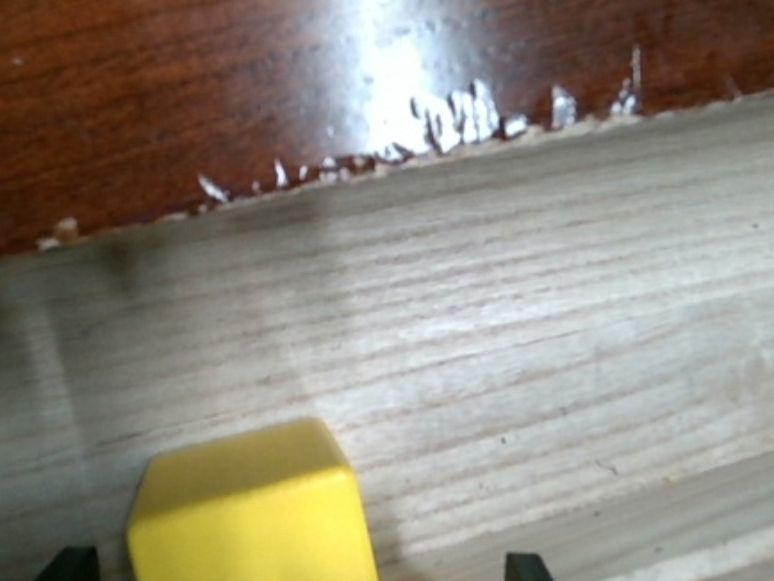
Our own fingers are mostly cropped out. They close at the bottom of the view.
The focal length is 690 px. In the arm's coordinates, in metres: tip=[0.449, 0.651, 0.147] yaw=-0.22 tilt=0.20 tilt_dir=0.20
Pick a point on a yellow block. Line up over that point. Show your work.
Yellow block: pixel (248, 537)
Spot straight below the gripper: (308, 569)
Gap right in the picture ≈ -0.014 m
Gap up in the picture ≈ 0.013 m
Picture right, in the arm's axes = (cos(yaw), sin(yaw)) = (cos(-0.22), sin(-0.22)) = (0.976, -0.218)
Picture up, in the arm's axes = (-sin(yaw), cos(yaw)) = (0.218, 0.976)
Move = gap right · picture right + gap up · picture up = -0.014 · (0.976, -0.218) + 0.013 · (0.218, 0.976) = (-0.011, 0.016) m
New position = tip + move = (0.449, 0.651) + (-0.011, 0.016) = (0.438, 0.667) m
Distance to move = √((-0.011)² + 0.016²) = 0.019 m
Lined up before the move (within 0.02 m)? 0.019 < 0.02, so yes
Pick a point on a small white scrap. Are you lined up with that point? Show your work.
Small white scrap: pixel (209, 186)
Spot straight below the gripper: (308, 569)
Gap right in the picture ≈ -0.020 m
Gap up in the picture ≈ 0.082 m
Picture right, in the arm's axes = (cos(yaw), sin(yaw)) = (cos(-0.22), sin(-0.22)) = (0.976, -0.218)
Picture up, in the arm's axes = (-sin(yaw), cos(yaw)) = (0.218, 0.976)
Move = gap right · picture right + gap up · picture up = -0.020 · (0.976, -0.218) + 0.082 · (0.218, 0.976) = (-0.002, 0.084) m
New position = tip + move = (0.449, 0.651) + (-0.002, 0.084) = (0.447, 0.735) m
Distance to move = √((-0.002)² + 0.084²) = 0.084 m
Lined up (within 0.02 m)? 0.084 ≥ 0.02, so no
